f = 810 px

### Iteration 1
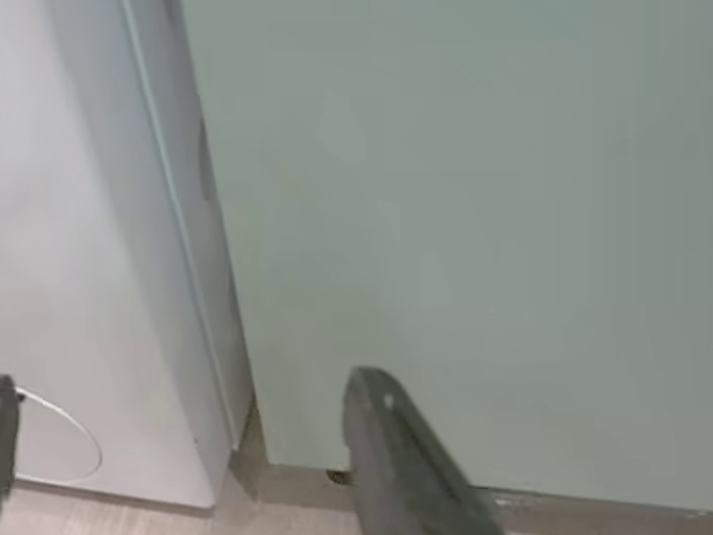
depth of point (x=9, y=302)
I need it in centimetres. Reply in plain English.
I'd estimate 32.0cm.
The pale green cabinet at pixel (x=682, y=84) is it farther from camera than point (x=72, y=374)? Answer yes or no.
No
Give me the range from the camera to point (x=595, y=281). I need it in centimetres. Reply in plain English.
Somewhere near 28.4cm.

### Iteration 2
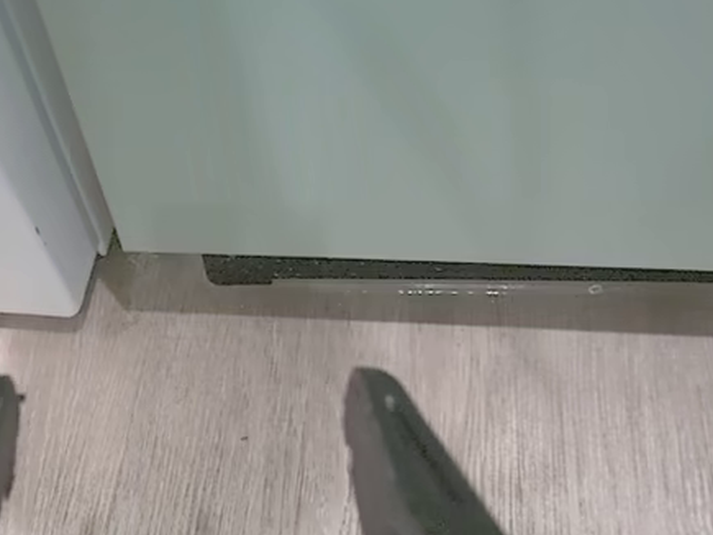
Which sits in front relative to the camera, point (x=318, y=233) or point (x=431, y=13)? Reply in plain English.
Point (x=431, y=13) is the nearer one.
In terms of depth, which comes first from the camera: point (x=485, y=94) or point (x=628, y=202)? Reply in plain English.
Point (x=485, y=94), I think.
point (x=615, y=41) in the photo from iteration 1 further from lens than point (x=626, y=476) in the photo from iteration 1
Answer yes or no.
No
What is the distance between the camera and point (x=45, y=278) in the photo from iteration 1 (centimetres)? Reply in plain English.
30.5cm, roughly.
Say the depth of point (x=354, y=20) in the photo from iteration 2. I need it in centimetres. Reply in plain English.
Looks like 22.8cm.
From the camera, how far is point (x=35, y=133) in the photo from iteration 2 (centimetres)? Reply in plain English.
It's 29.6cm away.
